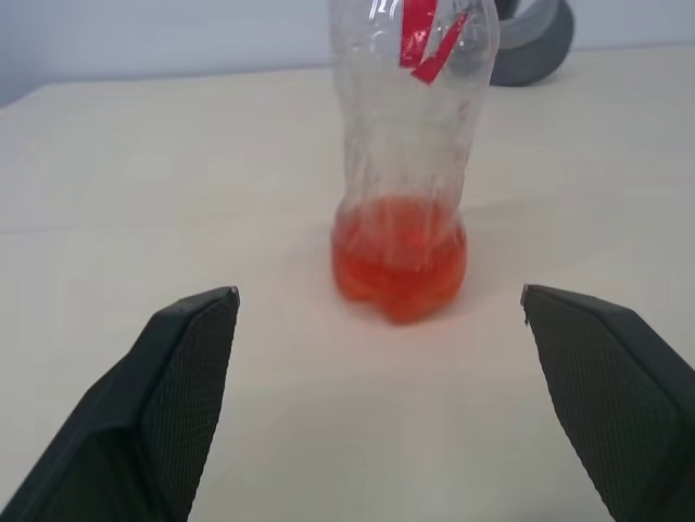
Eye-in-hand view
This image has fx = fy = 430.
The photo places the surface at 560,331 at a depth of 86 mm.
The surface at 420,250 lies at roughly 185 mm from the camera.
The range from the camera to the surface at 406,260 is 186 mm.
